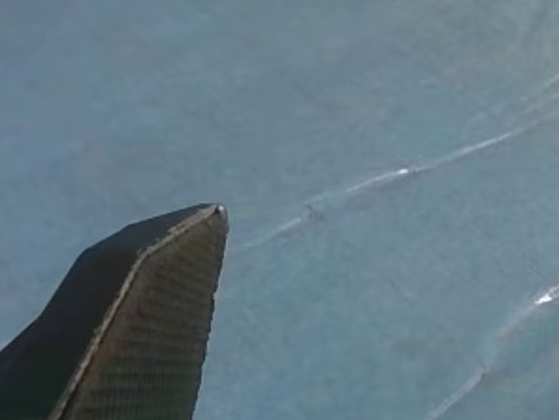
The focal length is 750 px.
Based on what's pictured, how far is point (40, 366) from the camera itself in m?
0.070

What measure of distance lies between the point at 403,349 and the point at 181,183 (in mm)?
84

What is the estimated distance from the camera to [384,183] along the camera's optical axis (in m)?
0.223

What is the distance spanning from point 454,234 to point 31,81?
15.2 cm

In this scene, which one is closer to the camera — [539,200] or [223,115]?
[539,200]

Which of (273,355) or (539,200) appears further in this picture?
(539,200)

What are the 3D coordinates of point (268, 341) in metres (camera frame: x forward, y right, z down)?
(0.184, -0.002, 0.032)

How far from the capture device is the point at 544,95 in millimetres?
256

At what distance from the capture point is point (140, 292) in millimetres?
79

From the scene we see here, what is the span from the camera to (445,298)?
19.2cm

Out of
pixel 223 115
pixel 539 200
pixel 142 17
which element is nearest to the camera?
pixel 539 200

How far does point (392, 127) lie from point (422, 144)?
12mm

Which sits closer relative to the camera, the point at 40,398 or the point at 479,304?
the point at 40,398

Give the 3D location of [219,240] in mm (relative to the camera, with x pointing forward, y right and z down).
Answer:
(104, -8, 4)

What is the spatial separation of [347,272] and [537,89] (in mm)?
115

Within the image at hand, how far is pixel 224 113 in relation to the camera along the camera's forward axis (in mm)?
248

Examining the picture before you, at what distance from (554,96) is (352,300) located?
0.121 metres

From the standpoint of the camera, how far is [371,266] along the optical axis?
0.200 metres

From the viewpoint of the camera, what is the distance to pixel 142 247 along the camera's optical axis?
0.084m

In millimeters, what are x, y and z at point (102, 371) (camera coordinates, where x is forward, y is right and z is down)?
(71, -16, 15)

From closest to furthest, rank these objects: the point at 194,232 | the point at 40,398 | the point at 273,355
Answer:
the point at 40,398 < the point at 194,232 < the point at 273,355

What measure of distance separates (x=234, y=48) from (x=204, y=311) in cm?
19.3

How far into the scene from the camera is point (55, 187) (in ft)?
0.736
